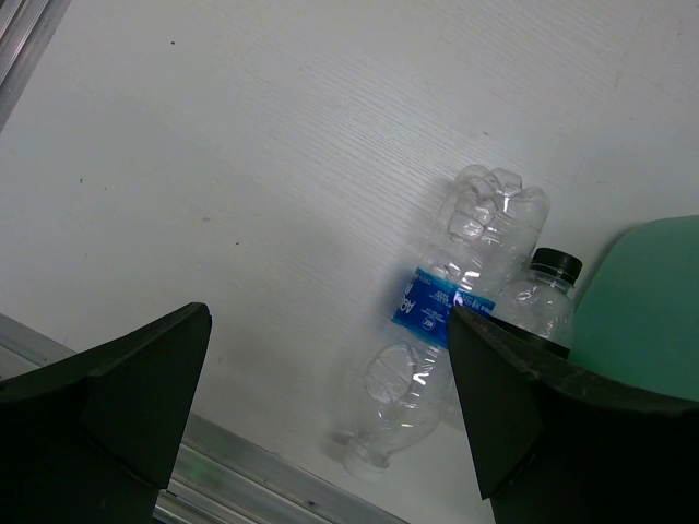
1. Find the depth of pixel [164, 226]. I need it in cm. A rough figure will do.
About 31 cm.
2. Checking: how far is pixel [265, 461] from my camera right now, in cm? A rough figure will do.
About 33 cm.
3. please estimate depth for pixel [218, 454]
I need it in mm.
About 332 mm.
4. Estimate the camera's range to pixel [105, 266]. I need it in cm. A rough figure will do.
About 31 cm.
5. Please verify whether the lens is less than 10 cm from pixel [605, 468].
Yes.
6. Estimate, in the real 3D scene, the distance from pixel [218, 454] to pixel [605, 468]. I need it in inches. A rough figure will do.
About 13 in.
